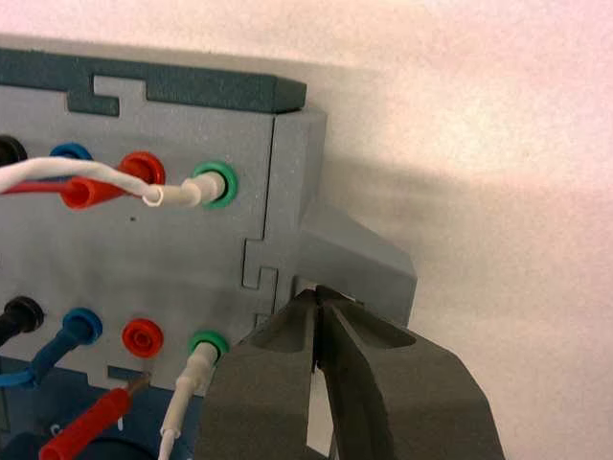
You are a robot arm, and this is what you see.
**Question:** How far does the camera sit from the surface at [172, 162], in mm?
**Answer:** 116

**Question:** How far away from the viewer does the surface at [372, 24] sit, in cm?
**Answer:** 12.8

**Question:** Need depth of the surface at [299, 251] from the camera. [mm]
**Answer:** 121

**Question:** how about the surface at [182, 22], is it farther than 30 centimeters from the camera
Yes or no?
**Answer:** No

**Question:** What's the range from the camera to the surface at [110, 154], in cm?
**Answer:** 11.7

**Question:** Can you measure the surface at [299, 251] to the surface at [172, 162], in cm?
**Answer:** 4.5

